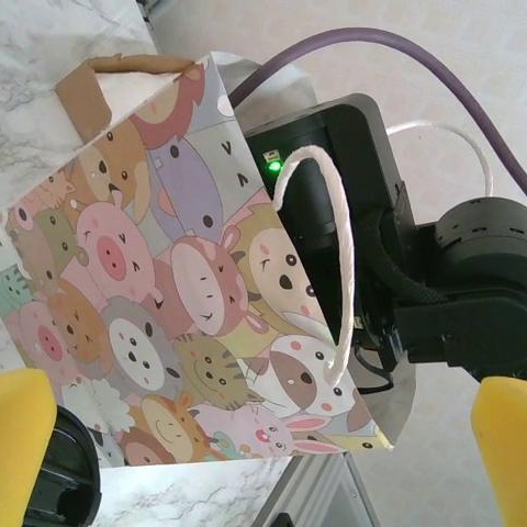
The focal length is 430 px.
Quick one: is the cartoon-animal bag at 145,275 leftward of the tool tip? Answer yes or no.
yes
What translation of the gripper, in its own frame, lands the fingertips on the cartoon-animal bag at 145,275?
left: 6.7 cm, down: 5.1 cm, forward: 13.5 cm
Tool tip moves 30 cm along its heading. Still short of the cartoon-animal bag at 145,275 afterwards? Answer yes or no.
no
